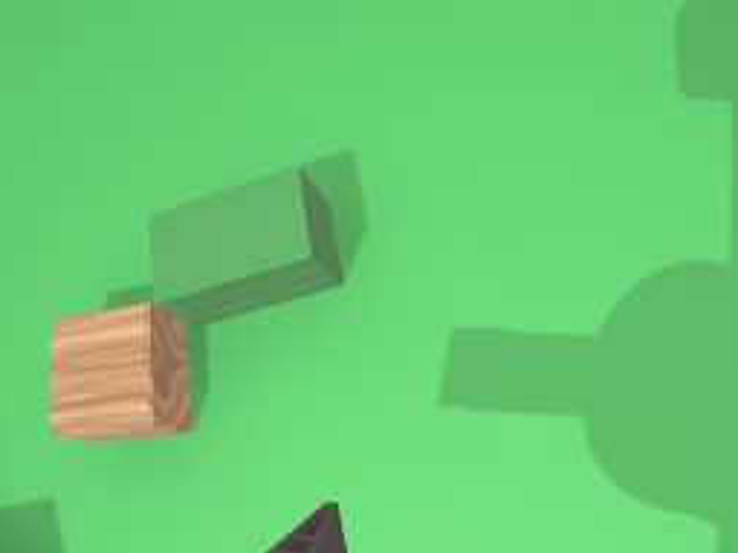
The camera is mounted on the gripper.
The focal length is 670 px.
- From where this photo was taken, how far away is the spot at pixel [293, 183]? Use a full sentence.
- Measured from the camera, the spot at pixel [293, 183] is 8.3 inches away.
- Say the depth of the block seen at [244, 250]. Use a full sentence.
- The z-distance from the camera to the block seen at [244, 250] is 8.2 inches.
- Find the depth of the spot at pixel [577, 91]. Use a full sentence.
- Looking through the camera, the spot at pixel [577, 91] is about 9.0 inches away.
- Need depth of the spot at pixel [698, 522] from the camera. Use a full sentence.
- The depth of the spot at pixel [698, 522] is 7.0 inches.
- Tell me which of the spot at pixel [620, 551] and the spot at pixel [189, 128] is more distant from the lens. Use a full sentence.
- As for the spot at pixel [620, 551] and the spot at pixel [189, 128], the farther away is the spot at pixel [189, 128].
- Guess how far the spot at pixel [435, 487] is from the lens. Use a full sentence.
- From the lens, the spot at pixel [435, 487] is about 8.0 inches away.
- does the spot at pixel [704, 293] sit further than 10 inches away from the lens
True or false?
- False
